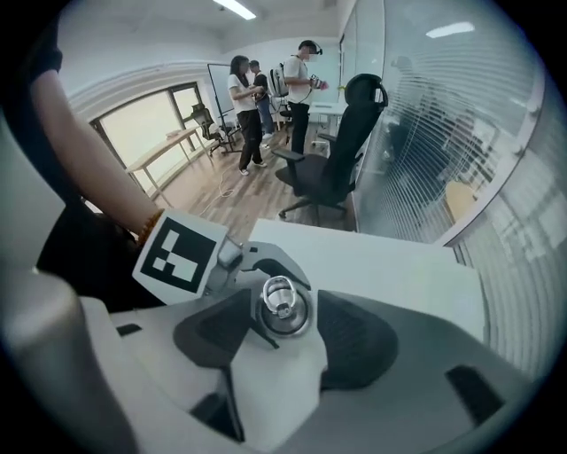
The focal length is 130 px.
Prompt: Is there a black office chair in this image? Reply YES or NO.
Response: YES

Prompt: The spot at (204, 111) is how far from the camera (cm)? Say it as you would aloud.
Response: two hundred fourteen centimetres

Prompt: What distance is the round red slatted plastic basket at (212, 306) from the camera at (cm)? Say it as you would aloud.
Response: can't see any round red slatted plastic basket

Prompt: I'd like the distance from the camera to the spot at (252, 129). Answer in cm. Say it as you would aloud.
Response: one hundred sixty-three centimetres

